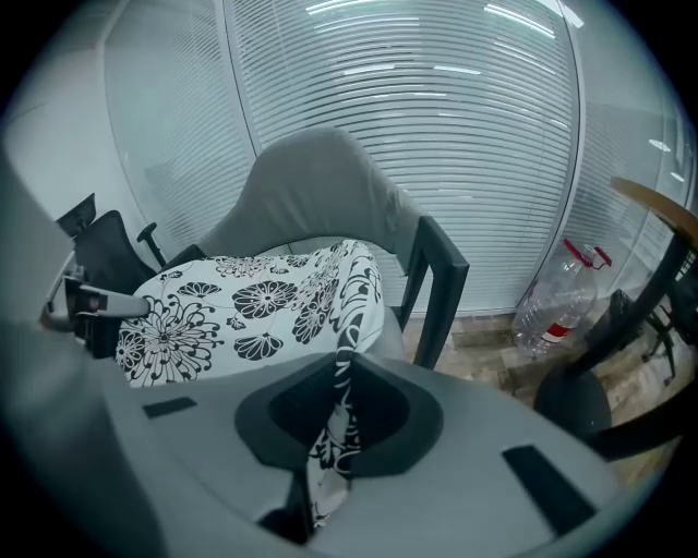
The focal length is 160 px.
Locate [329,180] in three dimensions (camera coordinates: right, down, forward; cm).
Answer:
(-4.0, -19.7, 30.3)

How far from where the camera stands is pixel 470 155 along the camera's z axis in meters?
0.324

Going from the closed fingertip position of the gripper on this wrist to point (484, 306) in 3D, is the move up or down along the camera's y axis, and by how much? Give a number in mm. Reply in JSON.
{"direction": "down", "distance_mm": 83}

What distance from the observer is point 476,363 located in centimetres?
52.3

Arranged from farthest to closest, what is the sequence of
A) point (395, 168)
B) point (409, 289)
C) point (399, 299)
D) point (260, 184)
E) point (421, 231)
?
1. point (399, 299)
2. point (395, 168)
3. point (260, 184)
4. point (409, 289)
5. point (421, 231)

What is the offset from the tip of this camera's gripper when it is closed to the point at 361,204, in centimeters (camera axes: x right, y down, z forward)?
(2.9, -19.4, 19.3)

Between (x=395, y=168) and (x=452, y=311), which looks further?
(x=395, y=168)

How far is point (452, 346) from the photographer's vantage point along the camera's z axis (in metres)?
0.603

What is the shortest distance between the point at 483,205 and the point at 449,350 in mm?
558

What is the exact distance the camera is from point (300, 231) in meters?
0.375

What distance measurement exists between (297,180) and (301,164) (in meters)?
0.036

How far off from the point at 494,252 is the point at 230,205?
101.9cm

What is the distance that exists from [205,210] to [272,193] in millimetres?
543

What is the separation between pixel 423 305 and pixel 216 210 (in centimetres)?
98.4

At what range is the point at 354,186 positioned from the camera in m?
0.292

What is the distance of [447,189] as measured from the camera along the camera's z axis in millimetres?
397

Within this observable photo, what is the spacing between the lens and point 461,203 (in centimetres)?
41.1

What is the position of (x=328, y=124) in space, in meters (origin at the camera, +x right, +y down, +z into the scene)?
(-0.058, -0.420, 0.354)

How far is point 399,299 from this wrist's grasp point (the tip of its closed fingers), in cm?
59.8

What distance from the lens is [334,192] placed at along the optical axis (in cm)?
31.1

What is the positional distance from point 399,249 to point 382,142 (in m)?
0.331

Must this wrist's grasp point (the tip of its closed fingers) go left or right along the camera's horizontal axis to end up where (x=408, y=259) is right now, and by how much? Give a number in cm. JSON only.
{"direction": "right", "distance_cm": 9.4}

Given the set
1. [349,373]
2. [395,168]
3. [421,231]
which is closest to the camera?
[349,373]

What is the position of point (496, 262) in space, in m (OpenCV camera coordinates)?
(0.552, -0.059, 0.497)

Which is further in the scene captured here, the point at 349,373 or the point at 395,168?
the point at 395,168

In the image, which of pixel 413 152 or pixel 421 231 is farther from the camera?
pixel 413 152

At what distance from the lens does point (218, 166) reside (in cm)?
45.1
